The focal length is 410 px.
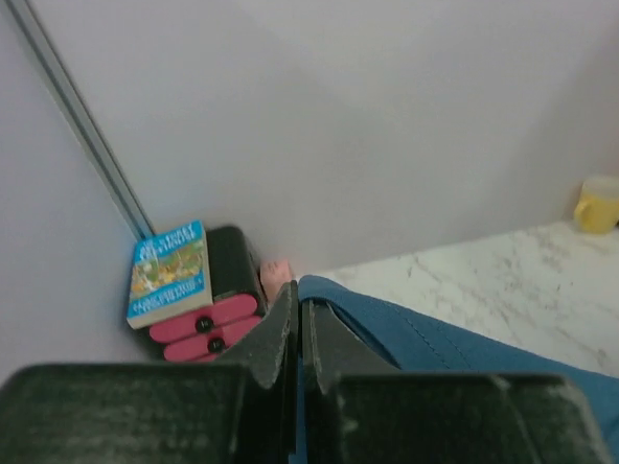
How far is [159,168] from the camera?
72.1cm

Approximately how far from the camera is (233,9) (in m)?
0.584

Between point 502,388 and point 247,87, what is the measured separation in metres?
0.675

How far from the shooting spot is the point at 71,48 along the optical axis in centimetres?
58.8

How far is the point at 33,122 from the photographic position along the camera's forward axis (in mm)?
543

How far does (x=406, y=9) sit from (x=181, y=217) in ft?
1.724

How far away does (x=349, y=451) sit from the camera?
31 millimetres

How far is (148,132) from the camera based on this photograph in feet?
2.225

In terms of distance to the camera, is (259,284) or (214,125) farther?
(259,284)

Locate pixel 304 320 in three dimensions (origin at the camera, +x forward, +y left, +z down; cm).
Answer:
(10.3, 0.1, 2.2)

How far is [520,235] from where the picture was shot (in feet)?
2.933

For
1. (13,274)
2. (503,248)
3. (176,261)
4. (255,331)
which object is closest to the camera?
(255,331)

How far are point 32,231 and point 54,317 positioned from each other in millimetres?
108

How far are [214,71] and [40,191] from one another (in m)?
0.301

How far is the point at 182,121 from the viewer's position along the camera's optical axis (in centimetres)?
67.4

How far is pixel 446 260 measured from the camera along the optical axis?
2.873 ft

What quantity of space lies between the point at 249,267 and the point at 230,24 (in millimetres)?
388

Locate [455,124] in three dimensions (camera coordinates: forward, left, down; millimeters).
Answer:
(733, -260, -191)

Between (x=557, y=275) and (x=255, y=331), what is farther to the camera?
(x=557, y=275)

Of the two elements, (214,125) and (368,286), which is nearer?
(214,125)

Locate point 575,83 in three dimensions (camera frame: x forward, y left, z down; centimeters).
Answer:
(70.9, -46.0, -25.7)

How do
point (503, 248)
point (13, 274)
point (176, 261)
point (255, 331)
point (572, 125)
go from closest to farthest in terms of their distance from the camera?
point (255, 331)
point (13, 274)
point (176, 261)
point (572, 125)
point (503, 248)

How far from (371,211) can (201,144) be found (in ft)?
1.159
